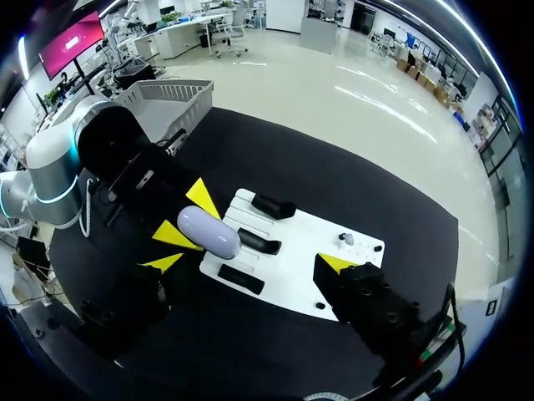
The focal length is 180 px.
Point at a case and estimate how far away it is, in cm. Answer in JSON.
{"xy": [209, 234], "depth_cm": 11.2}
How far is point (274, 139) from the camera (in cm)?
36.9
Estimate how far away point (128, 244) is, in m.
0.263
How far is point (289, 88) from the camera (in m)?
1.759
